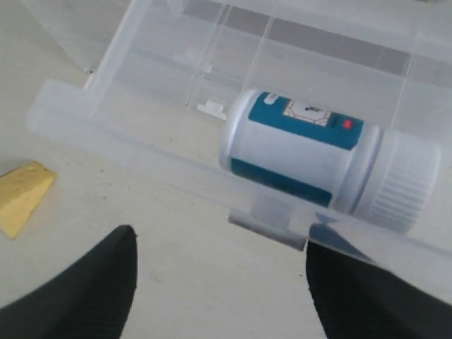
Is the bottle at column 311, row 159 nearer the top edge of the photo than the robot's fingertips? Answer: Yes.
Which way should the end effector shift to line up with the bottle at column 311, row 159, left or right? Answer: Should be right.
